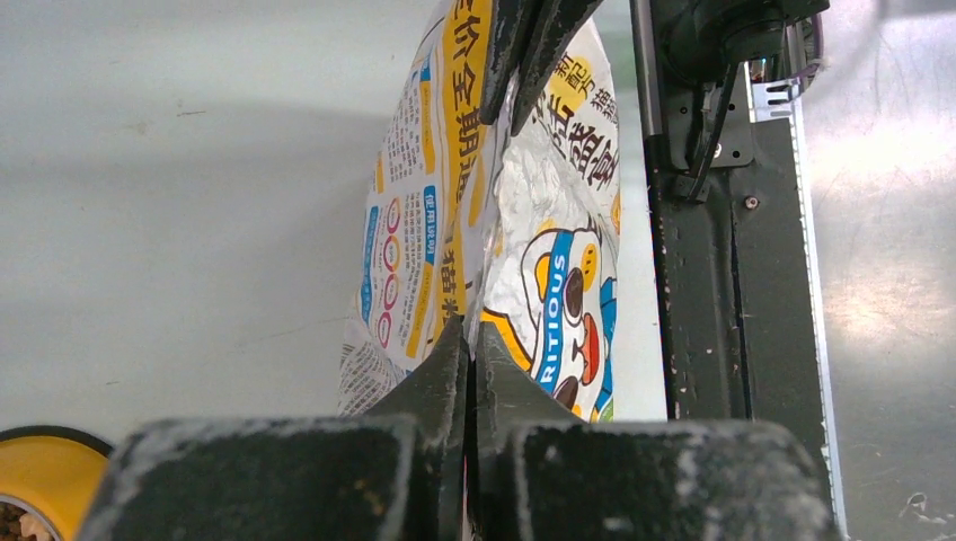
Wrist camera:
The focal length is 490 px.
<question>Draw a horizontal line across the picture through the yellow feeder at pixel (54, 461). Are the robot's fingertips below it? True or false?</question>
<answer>False.</answer>
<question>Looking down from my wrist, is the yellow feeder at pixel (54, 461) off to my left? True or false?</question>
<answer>True.</answer>
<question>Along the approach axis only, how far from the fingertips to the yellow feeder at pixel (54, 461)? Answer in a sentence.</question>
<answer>Ignoring sideways offset, the yellow feeder at pixel (54, 461) is ahead of the fingertips along the gripper's pointing direction by 1.8 inches.</answer>
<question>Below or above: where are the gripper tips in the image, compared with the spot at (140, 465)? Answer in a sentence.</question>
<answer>In the image, the gripper tips are above the spot at (140, 465).</answer>
